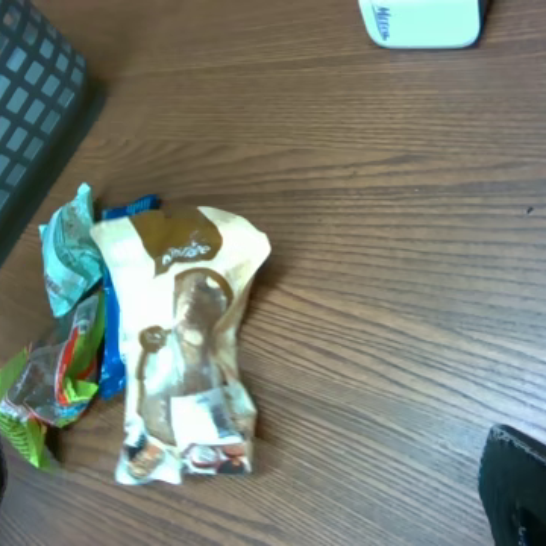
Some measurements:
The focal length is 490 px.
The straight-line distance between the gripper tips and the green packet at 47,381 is 377 millimetres.
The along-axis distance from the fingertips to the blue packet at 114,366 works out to 269 millimetres.
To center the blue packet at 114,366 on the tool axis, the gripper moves 107 millimetres to the left and 173 millimetres down.
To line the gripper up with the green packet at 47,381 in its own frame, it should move 169 millimetres to the left and 194 millimetres down.
